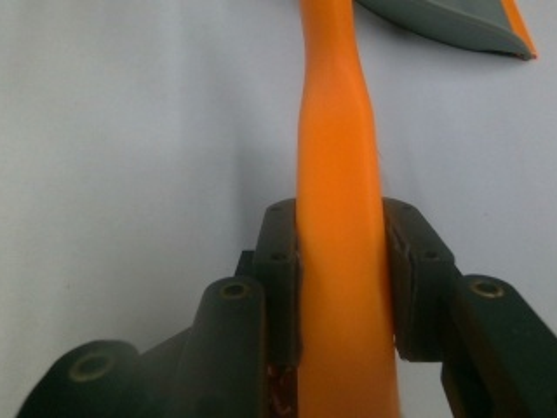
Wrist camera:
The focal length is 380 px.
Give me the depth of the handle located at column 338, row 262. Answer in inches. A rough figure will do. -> 3 in
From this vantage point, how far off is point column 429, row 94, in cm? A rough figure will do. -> 20 cm
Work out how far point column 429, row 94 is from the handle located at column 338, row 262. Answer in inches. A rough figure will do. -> 6 in
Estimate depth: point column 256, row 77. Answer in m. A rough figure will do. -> 0.20 m
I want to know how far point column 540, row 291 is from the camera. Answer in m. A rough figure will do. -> 0.16 m
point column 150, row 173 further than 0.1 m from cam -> Yep
